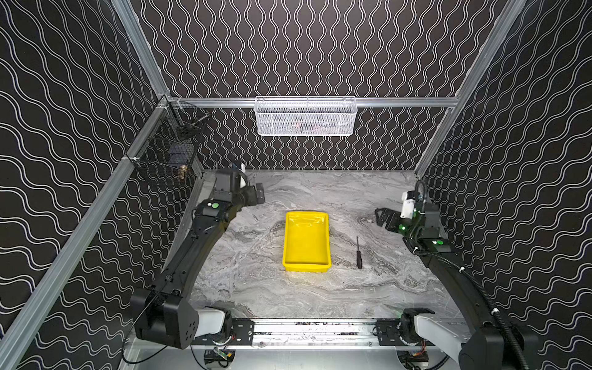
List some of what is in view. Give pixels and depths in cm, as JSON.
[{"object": "yellow plastic bin", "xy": [306, 248], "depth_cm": 94.5}, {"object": "black wire mesh basket", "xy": [165, 147], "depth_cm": 96.1}, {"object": "white wire mesh basket", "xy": [308, 119], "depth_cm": 131.5}]
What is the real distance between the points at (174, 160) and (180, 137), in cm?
13.0
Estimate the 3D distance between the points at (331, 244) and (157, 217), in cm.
71.0
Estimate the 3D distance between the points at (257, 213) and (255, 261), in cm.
23.2
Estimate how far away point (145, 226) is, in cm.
83.0
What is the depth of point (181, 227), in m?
1.077
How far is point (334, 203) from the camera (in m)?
1.100
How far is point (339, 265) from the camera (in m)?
0.910
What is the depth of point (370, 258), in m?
0.929
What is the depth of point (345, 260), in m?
0.922
